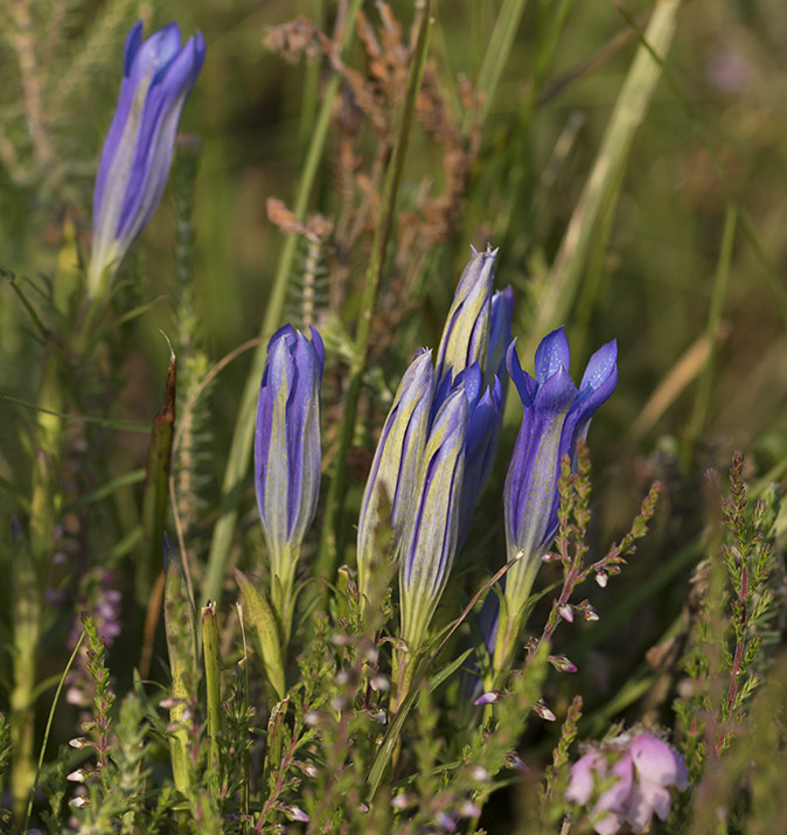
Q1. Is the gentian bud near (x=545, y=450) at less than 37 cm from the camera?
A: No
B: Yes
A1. B

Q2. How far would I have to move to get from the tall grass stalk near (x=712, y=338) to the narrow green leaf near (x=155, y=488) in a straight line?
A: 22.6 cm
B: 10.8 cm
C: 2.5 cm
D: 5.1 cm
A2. B

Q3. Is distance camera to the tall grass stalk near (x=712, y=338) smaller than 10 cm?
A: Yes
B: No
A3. B

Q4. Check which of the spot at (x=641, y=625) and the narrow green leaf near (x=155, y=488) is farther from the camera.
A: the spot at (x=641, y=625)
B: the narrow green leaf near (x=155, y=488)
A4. A

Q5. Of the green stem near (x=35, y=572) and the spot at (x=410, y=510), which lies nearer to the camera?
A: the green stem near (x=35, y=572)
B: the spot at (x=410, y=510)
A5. B

